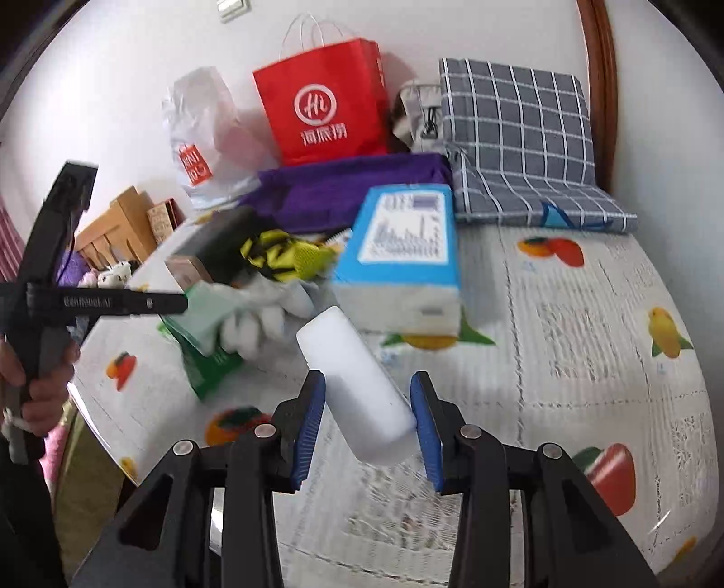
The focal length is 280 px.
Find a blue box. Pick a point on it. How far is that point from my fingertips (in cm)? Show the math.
Where the fingertips would meet: pixel (370, 384), depth ≈ 12.9 cm
Blue box: pixel (396, 280), depth ≈ 18.2 cm
Ahead = object depth - fingertip depth = 18.2 - 12.9 = 5.3 cm
Right of the fingertips ≈ 1.7 cm
Down from the fingertips ≈ -5.4 cm
Straight-line distance = √(ahead² + right² + down²) = √(5.3² + 1.7² + (-5.4)²) = 7.8 cm
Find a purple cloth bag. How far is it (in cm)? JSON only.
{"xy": [312, 196], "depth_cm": 44.9}
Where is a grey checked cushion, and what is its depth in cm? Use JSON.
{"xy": [516, 127], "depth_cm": 32.3}
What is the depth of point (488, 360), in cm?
18.9
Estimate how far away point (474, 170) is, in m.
0.354
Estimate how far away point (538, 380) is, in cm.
16.7
